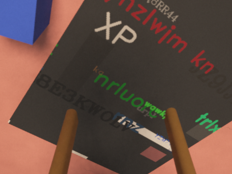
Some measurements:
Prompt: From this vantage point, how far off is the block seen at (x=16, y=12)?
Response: About 0.109 m

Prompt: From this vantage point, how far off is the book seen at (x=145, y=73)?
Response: About 0.153 m

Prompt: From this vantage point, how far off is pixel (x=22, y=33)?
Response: About 0.116 m

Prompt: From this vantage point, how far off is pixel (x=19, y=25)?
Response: About 0.113 m

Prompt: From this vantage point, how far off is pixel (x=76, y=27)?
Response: About 0.135 m

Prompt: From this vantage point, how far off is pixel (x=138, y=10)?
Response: About 0.127 m

